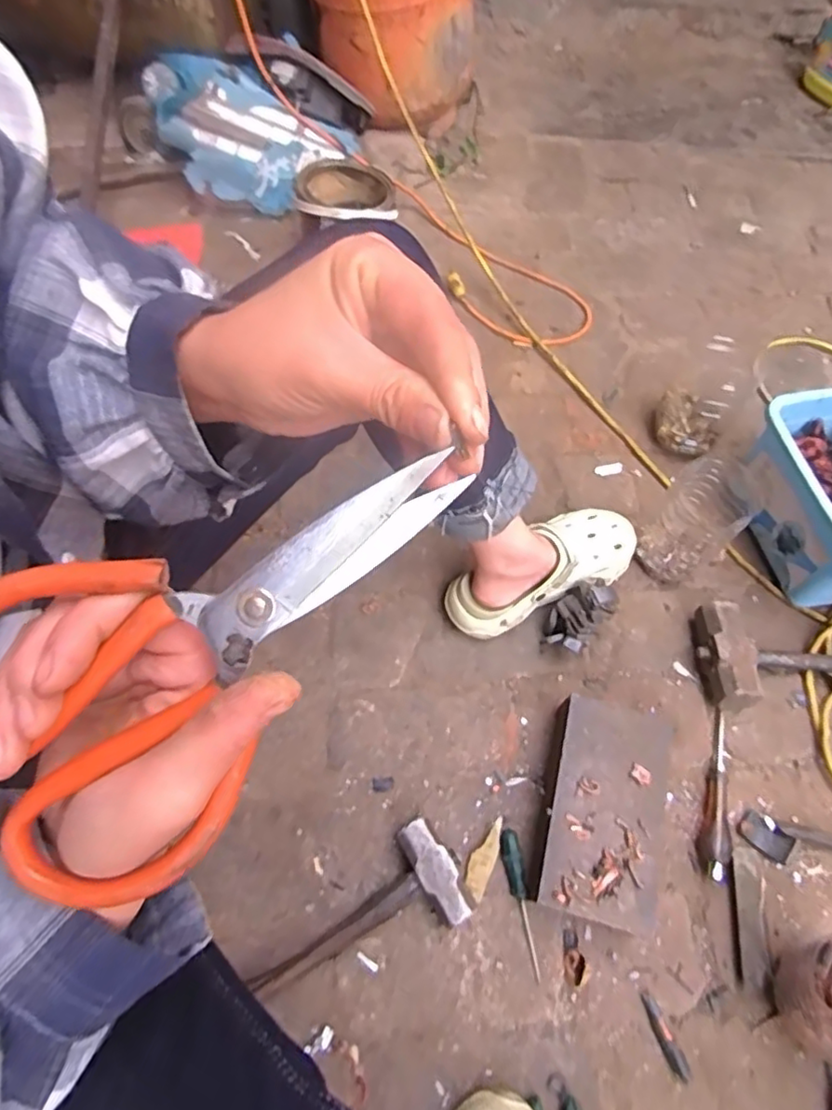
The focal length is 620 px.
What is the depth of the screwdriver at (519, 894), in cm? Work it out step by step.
Opposite edges: (508, 828), (536, 981)
True size across the line of sight: about 16.7 cm
Apparent size = sqrt((536 - 508)^2 + (981 - 828)^2) = 156 px
Distance from the camera = focal length * true size / apparent size = 620 * 16.7 / 156 = 66.4 cm
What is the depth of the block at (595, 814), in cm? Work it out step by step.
Opposite edges: (620, 706), (592, 923)
True size across the line of sight: about 24.0 cm
Apparent size = sqrt((620 - 592)^2 + (923 - 706)^2) = 219 px
Distance from the camera = focal length * true size / apparent size = 620 * 24.0 / 219 = 67.9 cm
